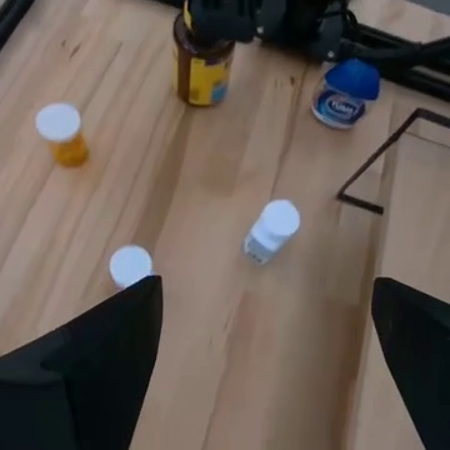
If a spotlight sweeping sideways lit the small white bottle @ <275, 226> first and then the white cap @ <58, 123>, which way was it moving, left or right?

Left

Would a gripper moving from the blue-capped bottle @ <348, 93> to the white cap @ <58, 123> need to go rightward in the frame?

No

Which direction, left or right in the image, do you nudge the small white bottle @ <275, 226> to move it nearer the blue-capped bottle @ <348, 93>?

Right

